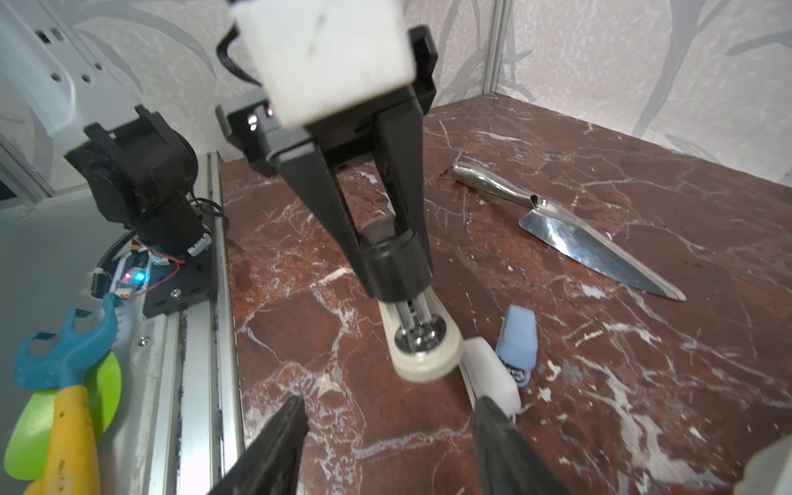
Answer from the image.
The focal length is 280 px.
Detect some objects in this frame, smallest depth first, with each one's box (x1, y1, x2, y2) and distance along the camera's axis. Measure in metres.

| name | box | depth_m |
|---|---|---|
| white plastic object | [231, 0, 416, 128] | 0.054 |
| white plastic object | [379, 288, 462, 383] | 0.126 |
| white plastic object | [459, 337, 521, 417] | 0.198 |
| blue plastic object | [495, 305, 538, 387] | 0.209 |
| silver kitchen knife | [450, 164, 686, 301] | 0.327 |

